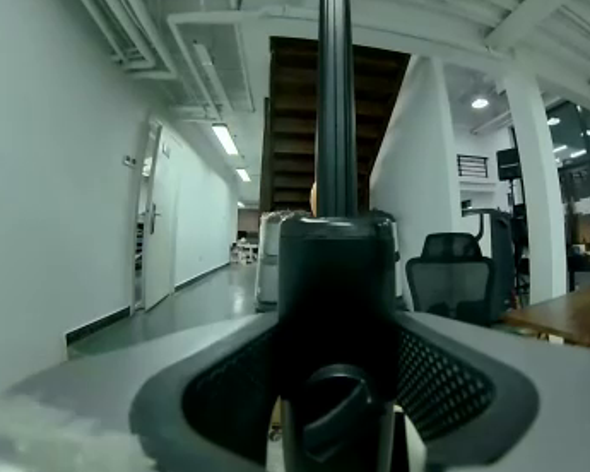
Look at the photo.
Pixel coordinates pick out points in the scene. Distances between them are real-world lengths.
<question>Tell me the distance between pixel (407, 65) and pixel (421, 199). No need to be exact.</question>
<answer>about 4 ft</answer>
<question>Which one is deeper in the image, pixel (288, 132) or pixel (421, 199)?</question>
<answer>pixel (288, 132)</answer>
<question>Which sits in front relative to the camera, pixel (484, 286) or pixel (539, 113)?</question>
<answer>pixel (484, 286)</answer>
